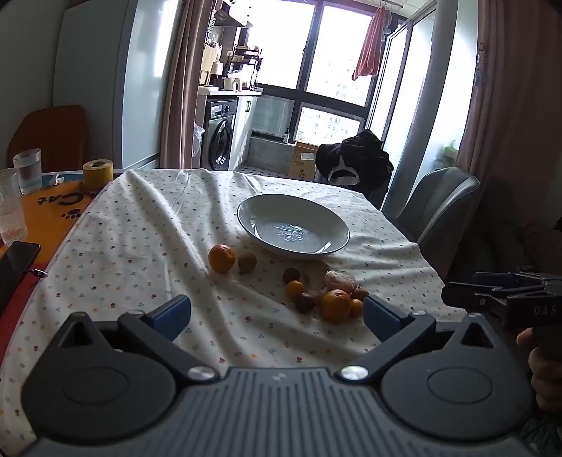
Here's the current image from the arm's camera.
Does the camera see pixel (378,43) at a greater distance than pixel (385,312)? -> Yes
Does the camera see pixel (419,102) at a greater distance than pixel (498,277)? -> Yes
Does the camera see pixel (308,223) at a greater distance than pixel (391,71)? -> No
